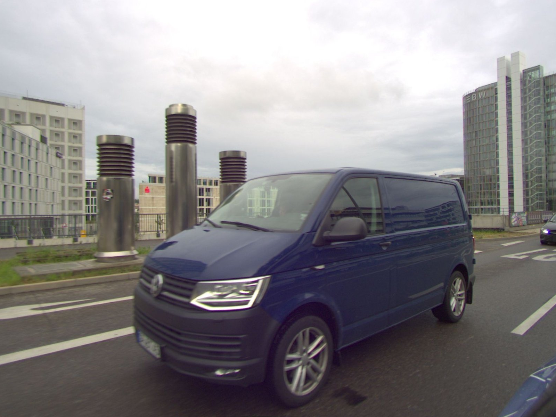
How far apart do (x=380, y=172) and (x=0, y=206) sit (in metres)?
73.4

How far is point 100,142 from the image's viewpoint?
838cm

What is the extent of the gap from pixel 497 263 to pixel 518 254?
3.07 metres

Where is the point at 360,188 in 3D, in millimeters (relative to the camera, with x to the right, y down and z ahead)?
(915, -219, 3867)

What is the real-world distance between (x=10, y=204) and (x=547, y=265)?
3009 inches

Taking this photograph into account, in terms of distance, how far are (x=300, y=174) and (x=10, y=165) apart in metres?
76.6

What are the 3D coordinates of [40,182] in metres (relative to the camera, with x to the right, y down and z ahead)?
(-52.48, -5.43, 74.31)

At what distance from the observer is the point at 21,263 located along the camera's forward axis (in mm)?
8674

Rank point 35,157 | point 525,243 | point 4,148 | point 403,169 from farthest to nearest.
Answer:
point 35,157, point 4,148, point 525,243, point 403,169

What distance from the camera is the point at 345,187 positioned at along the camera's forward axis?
3.22m

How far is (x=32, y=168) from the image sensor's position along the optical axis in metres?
70.3

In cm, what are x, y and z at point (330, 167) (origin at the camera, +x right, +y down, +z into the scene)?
(55, -41, 362)

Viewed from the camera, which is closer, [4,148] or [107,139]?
[107,139]

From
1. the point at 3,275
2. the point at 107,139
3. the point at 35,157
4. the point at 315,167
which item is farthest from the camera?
the point at 35,157

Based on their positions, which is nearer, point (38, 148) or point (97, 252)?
point (97, 252)

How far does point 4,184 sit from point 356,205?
74.7 m

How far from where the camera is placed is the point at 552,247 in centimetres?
1365

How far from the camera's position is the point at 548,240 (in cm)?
1520

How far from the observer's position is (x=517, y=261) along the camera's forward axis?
9.91m

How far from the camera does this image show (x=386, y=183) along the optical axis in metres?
3.74

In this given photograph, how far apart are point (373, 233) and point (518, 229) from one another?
910 inches

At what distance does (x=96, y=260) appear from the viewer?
27.9 feet

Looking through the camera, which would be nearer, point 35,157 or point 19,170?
point 19,170
